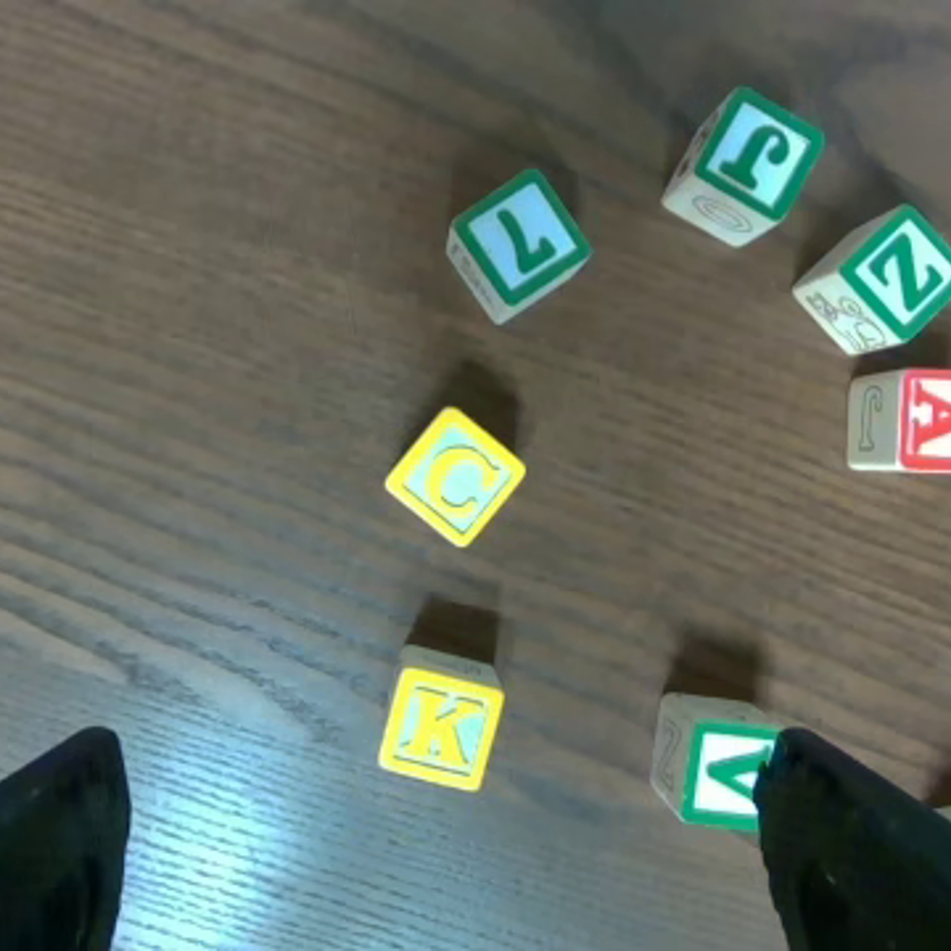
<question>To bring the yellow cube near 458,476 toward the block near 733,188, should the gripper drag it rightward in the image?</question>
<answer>yes</answer>
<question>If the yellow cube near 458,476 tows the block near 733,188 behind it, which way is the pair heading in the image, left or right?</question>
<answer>left</answer>
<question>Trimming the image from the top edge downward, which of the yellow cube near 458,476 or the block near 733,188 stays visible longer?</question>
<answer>the yellow cube</answer>
